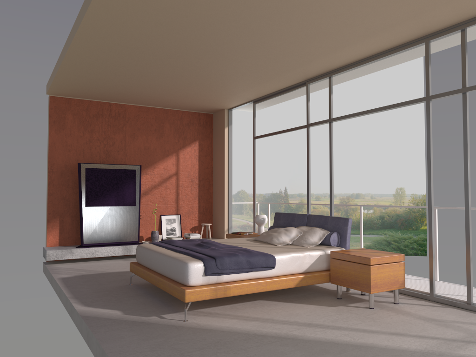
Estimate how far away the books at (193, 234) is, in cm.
884.8
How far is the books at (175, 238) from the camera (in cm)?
865.8
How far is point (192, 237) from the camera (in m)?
8.826
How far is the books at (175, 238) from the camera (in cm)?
866.3
